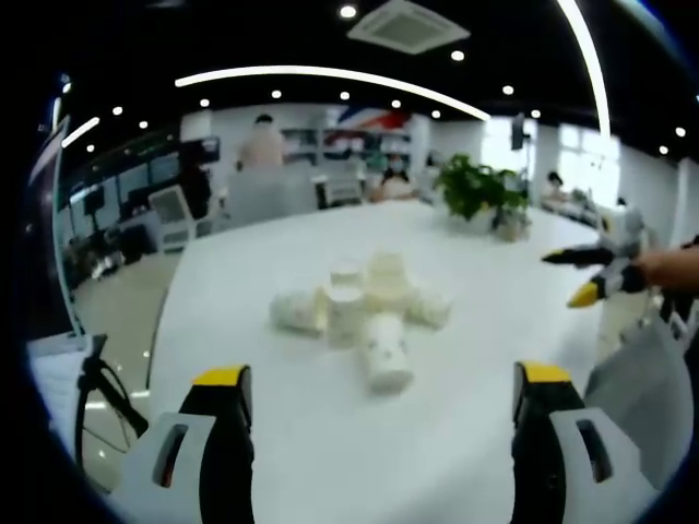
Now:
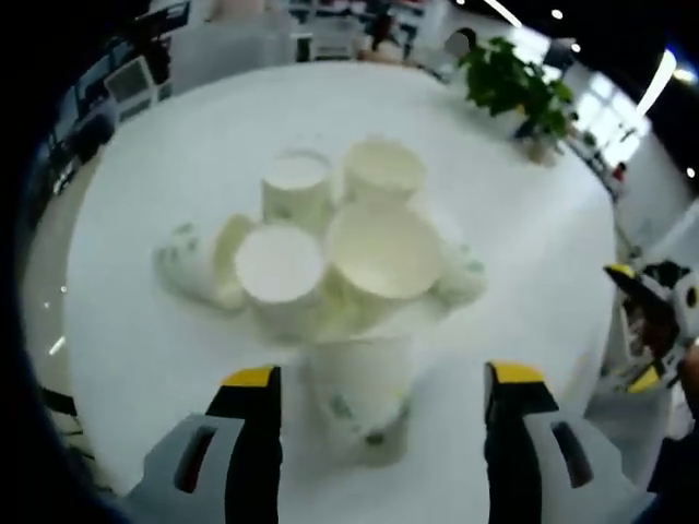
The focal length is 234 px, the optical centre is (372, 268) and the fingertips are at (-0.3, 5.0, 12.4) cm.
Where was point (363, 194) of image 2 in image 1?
[377, 275]
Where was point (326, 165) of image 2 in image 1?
[359, 264]
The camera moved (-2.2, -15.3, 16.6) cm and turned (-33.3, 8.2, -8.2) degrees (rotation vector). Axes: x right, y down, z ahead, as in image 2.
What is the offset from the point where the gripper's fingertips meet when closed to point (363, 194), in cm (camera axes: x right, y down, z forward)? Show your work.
Match in image 1: (377, 275)
Lens distortion: small
Corrected for the turn = (377, 275) rotated by (33.3, -8.2, 8.2) degrees = (350, 122)
Disparity in y = 122 - 194 = -72 px
Pixels from centre = 122 - 268 = -146 px
Depth = (focal length × move down - pixels from centre × move ahead) / disparity = (234 × (-15.3) - (-146) × 16.6) / (-72) = (-3580.2 - (-2423.6)) / (-72) = -1156.6 / (-72) = 16.1 cm
Right of the camera = (x - centre x) × depth / focal length = (363 - 372) × 16.1 / 234 = -0.6 cm
Down from the camera = (y - centre y) × depth / focal length = (194 - 268) × 16.1 / 234 = -5.1 cm
From the fingertips = (right, down, depth) - fingertips = (-0.6, -5.1, 16.1) - (-0.3, 5.0, 12.4) = (-0.3, -10.1, 3.7) cm
Between the fingers? no
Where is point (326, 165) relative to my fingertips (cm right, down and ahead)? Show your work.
Match in image 1: (359, 264)
Lens distortion: too large to triangulate
Depth by eye ≈ 16.3 cm
Right of the camera ≈ -3.6 cm
Down from the camera ≈ -7.8 cm
From the fingertips = (right, down, depth) - fingertips = (-3.6, -7.8, 16.3) - (-0.3, 5.0, 12.4) = (-3.3, -12.8, 3.9) cm
Between the fingers? no
